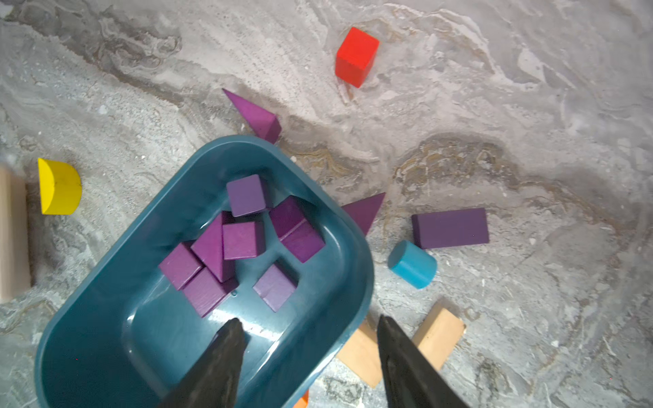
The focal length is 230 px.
Is the small purple brick at (205, 292) right of the gripper or left of it?
Left.
How far must the end effector move forward until its tips are level with the purple cube at (243, 235)?
105 mm.
Moving forward 50 mm along where it's aimed, does the hand stay short of the purple block at (447, 228)? Write 1 for yes and 0 for no.
1
Is the target, the purple cube at (243, 235), left or right of where the fingers are?
Left.
